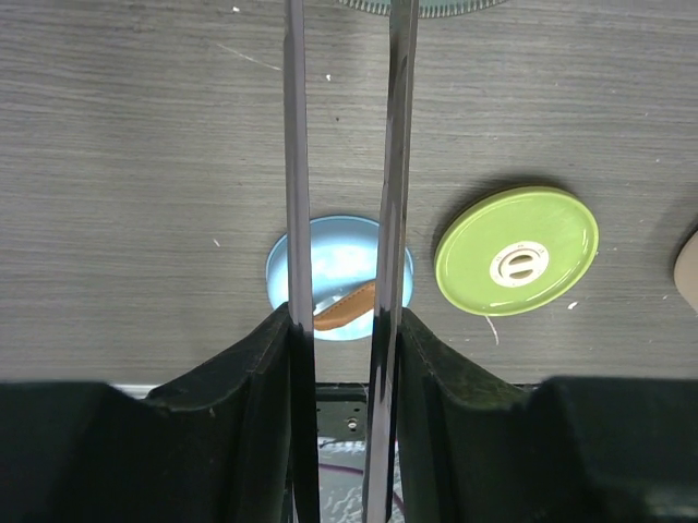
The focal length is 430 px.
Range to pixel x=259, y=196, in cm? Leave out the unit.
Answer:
27.9
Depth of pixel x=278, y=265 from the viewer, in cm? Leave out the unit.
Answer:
29.6
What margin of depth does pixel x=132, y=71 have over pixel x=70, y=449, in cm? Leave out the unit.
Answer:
19.4
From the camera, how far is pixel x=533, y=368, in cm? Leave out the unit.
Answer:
42.0
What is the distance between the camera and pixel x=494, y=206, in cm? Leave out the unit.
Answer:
27.4
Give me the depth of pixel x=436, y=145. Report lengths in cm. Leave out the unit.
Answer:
26.2
